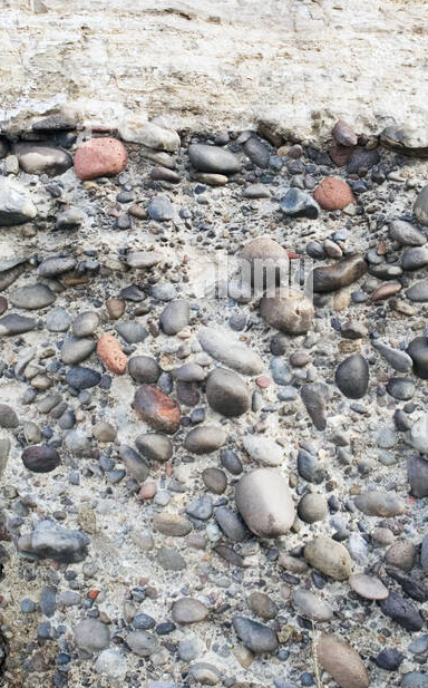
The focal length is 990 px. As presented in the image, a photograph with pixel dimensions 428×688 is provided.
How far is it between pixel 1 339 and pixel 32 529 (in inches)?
21.7

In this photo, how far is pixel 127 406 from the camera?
2.81 metres

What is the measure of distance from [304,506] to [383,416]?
1.17 feet

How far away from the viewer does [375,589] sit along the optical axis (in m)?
2.62

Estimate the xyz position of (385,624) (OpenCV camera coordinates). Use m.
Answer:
(0.46, 0.75, 2.62)

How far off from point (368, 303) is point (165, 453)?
0.75 m

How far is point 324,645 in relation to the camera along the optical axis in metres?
2.58

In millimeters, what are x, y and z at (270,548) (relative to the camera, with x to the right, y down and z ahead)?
(154, 554, 2681)

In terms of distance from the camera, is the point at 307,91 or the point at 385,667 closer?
the point at 385,667

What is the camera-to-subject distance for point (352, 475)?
9.06 feet

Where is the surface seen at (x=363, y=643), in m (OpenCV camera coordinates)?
(0.40, 0.79, 2.60)

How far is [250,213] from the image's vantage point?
298 centimetres

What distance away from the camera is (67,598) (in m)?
2.72

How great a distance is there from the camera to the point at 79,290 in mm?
2903

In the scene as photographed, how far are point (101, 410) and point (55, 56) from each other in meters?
1.11

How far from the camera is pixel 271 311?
9.36 ft

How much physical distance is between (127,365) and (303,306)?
536mm

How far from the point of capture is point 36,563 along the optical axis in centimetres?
280

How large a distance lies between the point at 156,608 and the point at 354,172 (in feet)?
4.67
